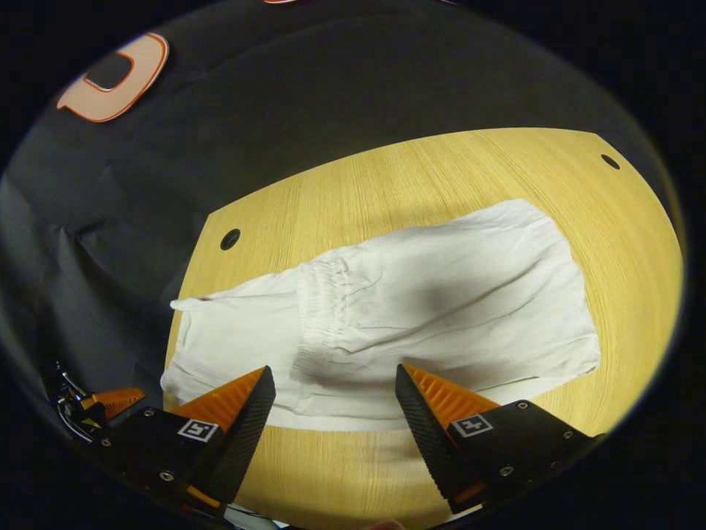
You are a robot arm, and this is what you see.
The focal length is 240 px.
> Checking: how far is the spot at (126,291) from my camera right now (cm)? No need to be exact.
The depth is 51 centimetres.
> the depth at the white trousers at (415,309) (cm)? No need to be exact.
That's 22 centimetres.
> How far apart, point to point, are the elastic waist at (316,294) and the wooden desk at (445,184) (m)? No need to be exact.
I'd say 0.27 metres.
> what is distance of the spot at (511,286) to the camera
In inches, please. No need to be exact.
The spot at (511,286) sits about 7 inches away.
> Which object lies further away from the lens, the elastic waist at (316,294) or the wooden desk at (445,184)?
The wooden desk is further away.
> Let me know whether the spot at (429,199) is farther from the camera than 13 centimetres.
Yes.
